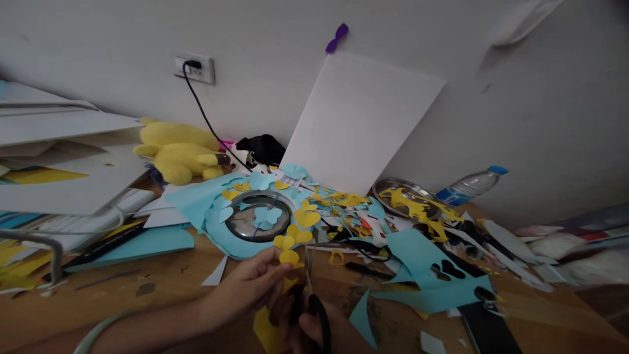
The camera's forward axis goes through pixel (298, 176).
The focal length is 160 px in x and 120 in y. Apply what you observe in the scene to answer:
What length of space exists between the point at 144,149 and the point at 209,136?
15.9cm

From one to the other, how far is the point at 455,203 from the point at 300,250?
1.577 ft

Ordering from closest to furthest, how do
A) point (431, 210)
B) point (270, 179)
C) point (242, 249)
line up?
1. point (242, 249)
2. point (270, 179)
3. point (431, 210)

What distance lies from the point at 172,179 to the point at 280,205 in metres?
0.239

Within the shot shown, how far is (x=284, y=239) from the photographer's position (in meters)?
0.269

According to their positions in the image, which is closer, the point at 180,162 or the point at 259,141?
the point at 180,162

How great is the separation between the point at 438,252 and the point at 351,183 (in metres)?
0.262

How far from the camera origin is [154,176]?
36.8 centimetres

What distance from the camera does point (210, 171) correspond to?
0.395 metres

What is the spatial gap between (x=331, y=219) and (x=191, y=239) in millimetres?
286

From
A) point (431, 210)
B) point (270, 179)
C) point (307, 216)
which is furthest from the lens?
point (431, 210)

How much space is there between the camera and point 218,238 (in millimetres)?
249

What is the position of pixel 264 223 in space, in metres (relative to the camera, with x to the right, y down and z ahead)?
(-0.065, 0.120, 0.299)

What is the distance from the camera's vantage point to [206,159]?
37.6 cm

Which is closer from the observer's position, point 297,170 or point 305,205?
point 305,205

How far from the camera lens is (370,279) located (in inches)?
11.01

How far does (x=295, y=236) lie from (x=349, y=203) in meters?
0.210

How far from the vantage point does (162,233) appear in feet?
0.906

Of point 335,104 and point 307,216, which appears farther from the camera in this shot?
point 335,104

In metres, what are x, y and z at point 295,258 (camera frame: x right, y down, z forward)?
(-0.004, 0.139, 0.199)

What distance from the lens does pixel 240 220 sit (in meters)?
0.304

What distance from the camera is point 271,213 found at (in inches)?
12.41

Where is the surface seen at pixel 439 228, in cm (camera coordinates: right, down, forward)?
(32.6, 16.0, 36.1)
